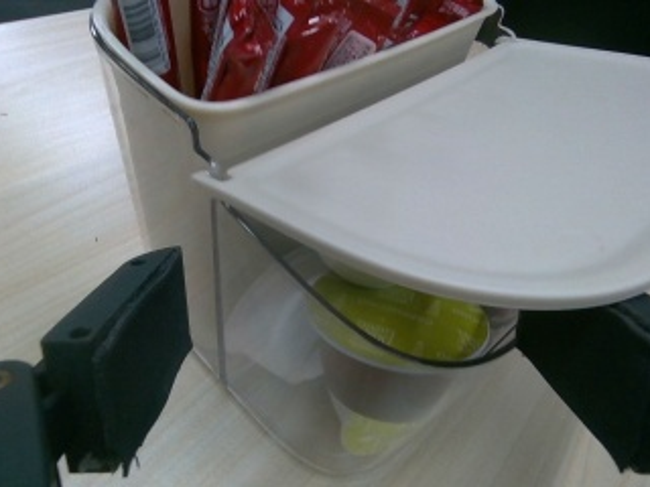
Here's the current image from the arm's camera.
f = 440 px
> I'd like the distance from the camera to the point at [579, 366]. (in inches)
Roughly 3 inches.
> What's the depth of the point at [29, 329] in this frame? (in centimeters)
Roughly 20 centimeters.
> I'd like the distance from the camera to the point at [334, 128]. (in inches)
Roughly 5 inches.
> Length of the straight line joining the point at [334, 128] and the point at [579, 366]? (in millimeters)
Roughly 78 millimeters.
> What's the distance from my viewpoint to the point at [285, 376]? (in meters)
Roughly 0.16 meters.
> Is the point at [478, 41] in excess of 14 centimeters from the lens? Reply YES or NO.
YES.
